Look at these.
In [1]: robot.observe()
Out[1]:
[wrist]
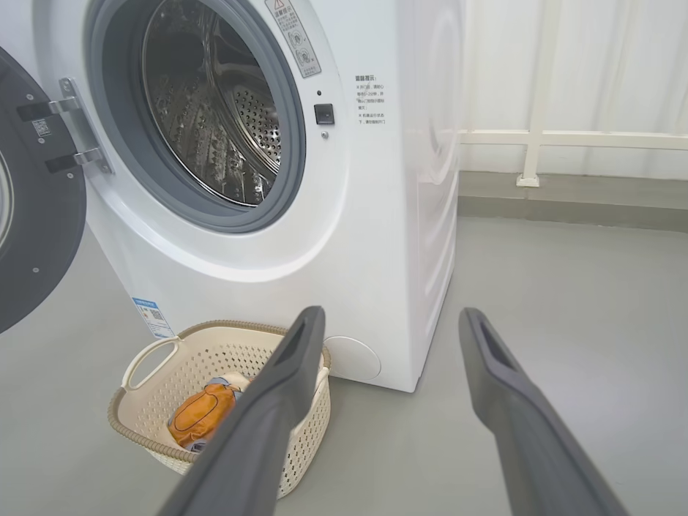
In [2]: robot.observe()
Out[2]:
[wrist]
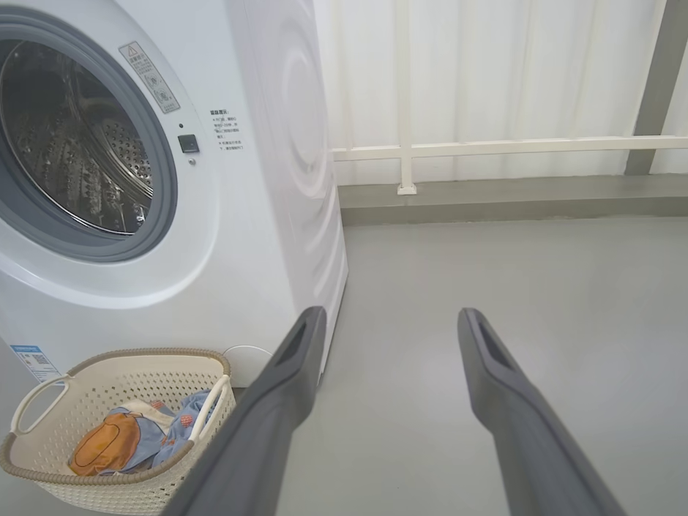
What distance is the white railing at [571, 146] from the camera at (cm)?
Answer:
123.8 cm
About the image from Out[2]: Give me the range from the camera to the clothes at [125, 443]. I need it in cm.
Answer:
57.6 cm
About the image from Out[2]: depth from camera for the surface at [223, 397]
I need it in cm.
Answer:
55.4 cm
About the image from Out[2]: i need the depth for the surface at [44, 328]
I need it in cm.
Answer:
68.9 cm
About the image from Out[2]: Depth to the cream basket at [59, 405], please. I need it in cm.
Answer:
60.2 cm
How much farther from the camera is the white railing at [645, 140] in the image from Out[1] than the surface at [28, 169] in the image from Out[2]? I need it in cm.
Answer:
36.7 cm
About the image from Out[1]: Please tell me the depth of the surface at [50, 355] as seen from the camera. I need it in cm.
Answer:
88.3 cm
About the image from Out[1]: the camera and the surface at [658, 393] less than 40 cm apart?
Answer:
no
